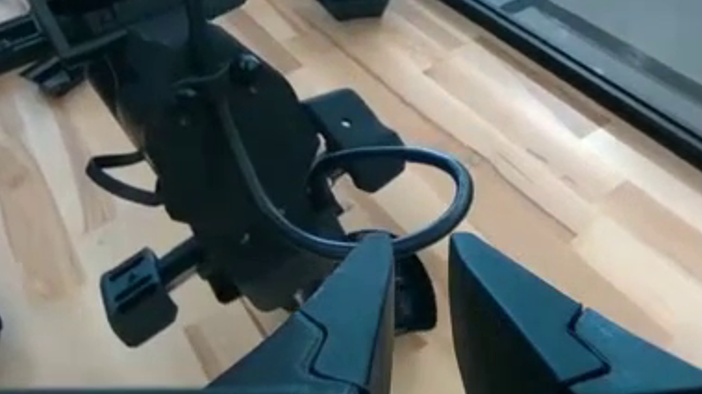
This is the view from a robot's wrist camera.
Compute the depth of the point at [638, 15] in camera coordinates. 81.1 inches.
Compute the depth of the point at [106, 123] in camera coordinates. 23.3 inches.
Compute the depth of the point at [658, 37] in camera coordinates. 77.7 inches.
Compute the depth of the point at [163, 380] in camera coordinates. 16.2 inches.
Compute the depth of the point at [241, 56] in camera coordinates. 8.9 inches.
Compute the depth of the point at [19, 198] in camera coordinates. 21.0 inches.
